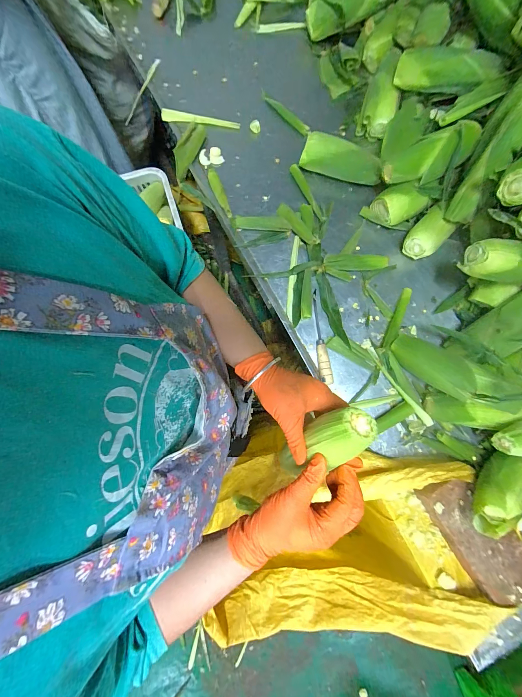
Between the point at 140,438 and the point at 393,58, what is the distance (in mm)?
940

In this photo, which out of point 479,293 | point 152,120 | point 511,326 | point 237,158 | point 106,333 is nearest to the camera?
point 106,333

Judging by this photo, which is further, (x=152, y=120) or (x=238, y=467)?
(x=152, y=120)

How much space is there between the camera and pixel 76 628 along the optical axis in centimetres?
17.3

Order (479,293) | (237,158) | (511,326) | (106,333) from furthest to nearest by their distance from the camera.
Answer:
1. (237,158)
2. (479,293)
3. (511,326)
4. (106,333)

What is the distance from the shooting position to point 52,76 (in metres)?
0.632

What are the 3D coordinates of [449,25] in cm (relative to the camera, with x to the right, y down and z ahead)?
(38.4, -65.6, 57.6)

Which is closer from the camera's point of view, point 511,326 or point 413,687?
point 511,326

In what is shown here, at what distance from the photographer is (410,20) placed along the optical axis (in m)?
0.621

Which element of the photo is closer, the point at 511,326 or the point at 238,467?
the point at 511,326

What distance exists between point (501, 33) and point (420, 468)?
0.813 meters

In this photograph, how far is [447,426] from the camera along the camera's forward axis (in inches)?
23.39

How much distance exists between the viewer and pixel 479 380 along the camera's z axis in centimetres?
52.2

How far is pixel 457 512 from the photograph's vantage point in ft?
1.725

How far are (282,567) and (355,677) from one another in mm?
1049

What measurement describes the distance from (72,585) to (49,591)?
13 mm

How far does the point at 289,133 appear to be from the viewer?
0.714 m

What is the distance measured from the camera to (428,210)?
0.636 meters

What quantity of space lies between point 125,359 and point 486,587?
0.726 metres

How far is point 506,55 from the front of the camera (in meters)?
0.521

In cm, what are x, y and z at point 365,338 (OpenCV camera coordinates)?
(22.9, -2.1, 62.2)

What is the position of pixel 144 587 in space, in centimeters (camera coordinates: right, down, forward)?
(-9.1, 18.6, 22.1)

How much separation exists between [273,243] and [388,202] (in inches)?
10.04
